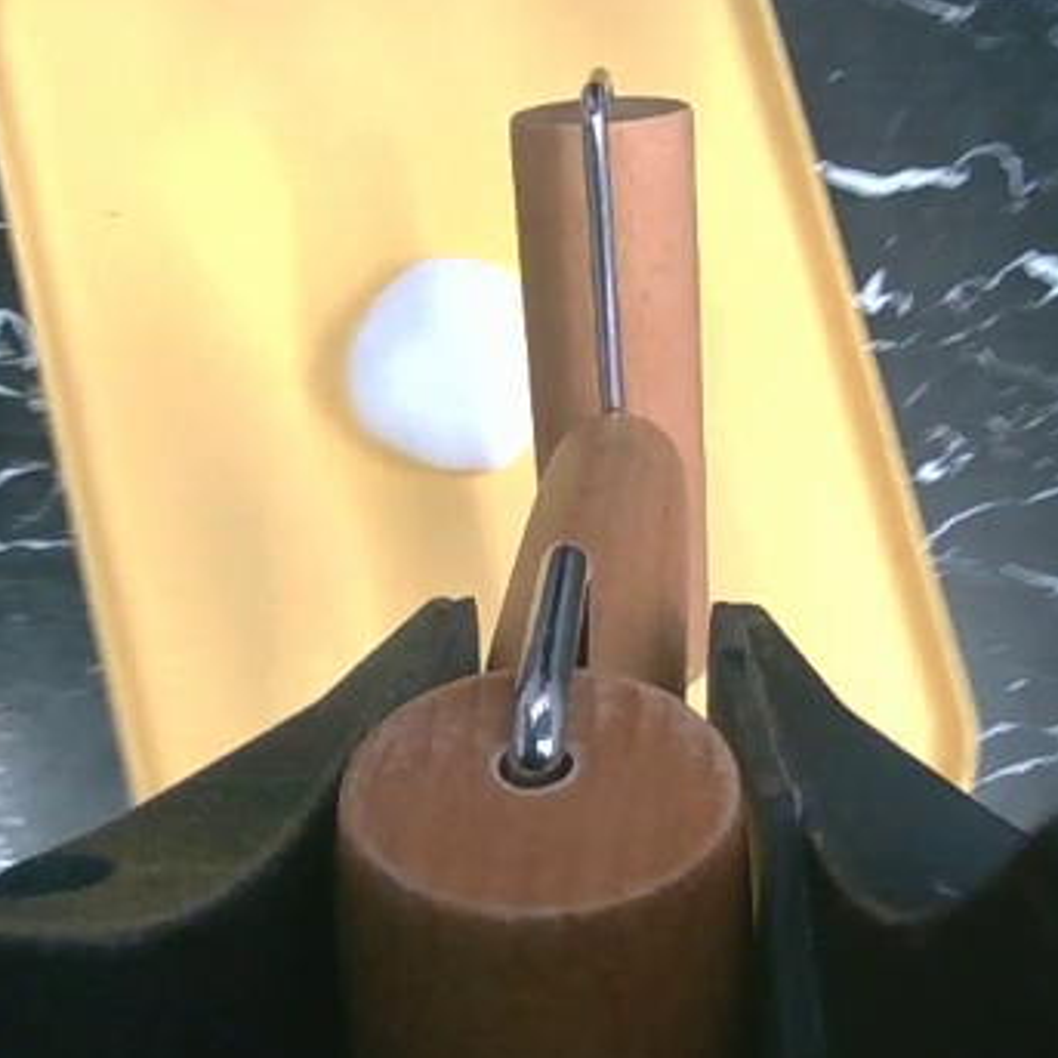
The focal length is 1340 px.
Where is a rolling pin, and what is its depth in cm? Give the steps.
Pixel: (541, 803)
Edge pixels: (343, 786), (738, 786)
Span in pixels = 738 - 343 = 395 px
True span: about 2.6 cm
Depth = focal length * true span / span in pixels = 1340 * 2.6 / 395 = 8.8 cm
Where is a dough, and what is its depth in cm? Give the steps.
Pixel: (439, 340)
Edge pixels: (439, 260), (439, 467)
Span in pixels = 467 - 260 = 207 px
True span: about 5.5 cm
Depth = focal length * true span / span in pixels = 1340 * 5.5 / 207 = 35.6 cm
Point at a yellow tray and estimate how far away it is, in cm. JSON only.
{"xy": [266, 47], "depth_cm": 37.1}
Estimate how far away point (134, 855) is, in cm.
7.7
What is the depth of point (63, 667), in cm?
33.1
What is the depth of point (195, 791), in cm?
8.6
